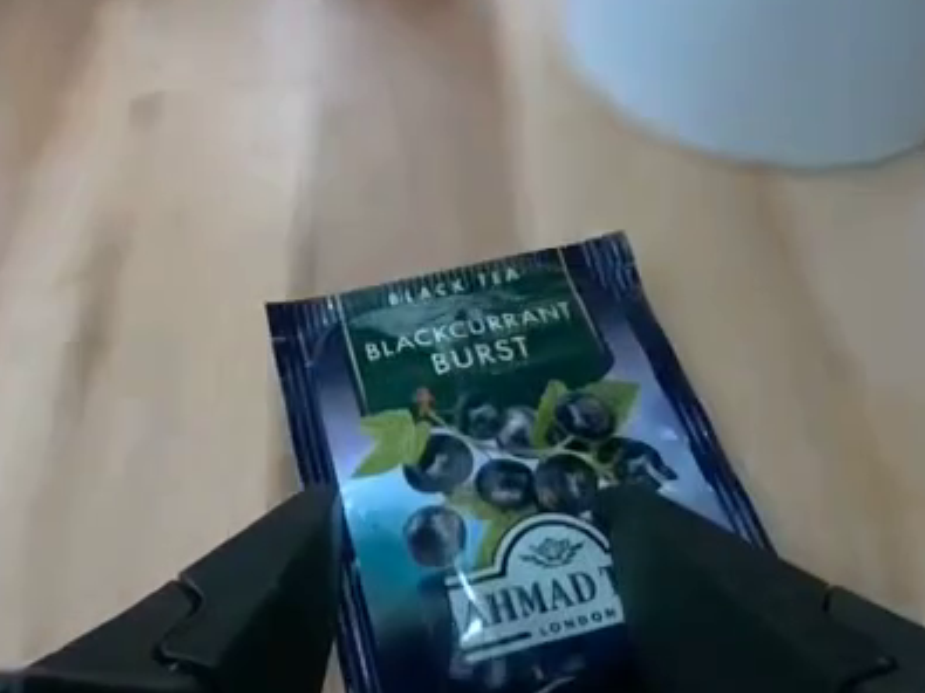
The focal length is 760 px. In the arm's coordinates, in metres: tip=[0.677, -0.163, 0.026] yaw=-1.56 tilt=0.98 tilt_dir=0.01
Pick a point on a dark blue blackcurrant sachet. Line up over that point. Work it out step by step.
Dark blue blackcurrant sachet: pixel (514, 474)
Spot straight below the gripper: (492, 527)
Offset right in the image ≈ 0.003 m
Offset up in the image ≈ 0.003 m
Image right, in the arm's axes = (cos(yaw), sin(yaw)) = (cos(-1.56), sin(-1.56)) = (0.011, -1.000)
Image up, in the arm's axes = (-sin(yaw), cos(yaw)) = (1.000, 0.011)
Move = offset right × image right + offset up × image up = 0.003 × (0.011, -1.000) + 0.003 × (1.000, 0.011) = (0.003, -0.003) m
Target = tip + move = (0.677, -0.163) + (0.003, -0.003) = (0.680, -0.166) m
Distance to move = √(0.003² + (-0.003)²) = 0.004 m
Already lined up (within 0.02 m)? 0.004 < 0.02, so yes
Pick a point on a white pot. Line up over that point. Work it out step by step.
White pot: pixel (792, 52)
Spot straight below the gripper: (492, 527)
Offset right in the image ≈ 0.053 m
Offset up in the image ≈ 0.069 m
Image right, in the arm's axes = (cos(yaw), sin(yaw)) = (cos(-1.56), sin(-1.56)) = (0.011, -1.000)
Image up, in the arm's axes = (-sin(yaw), cos(yaw)) = (1.000, 0.011)
Move = offset right × image right + offset up × image up = 0.053 × (0.011, -1.000) + 0.069 × (1.000, 0.011) = (0.070, -0.052) m
Target = tip + move = (0.677, -0.163) + (0.070, -0.052) = (0.747, -0.215) m
Distance to move = √(0.070² + (-0.052)²) = 0.087 m
Already lined up (within 0.02 m)? 0.087 ≥ 0.02, so no
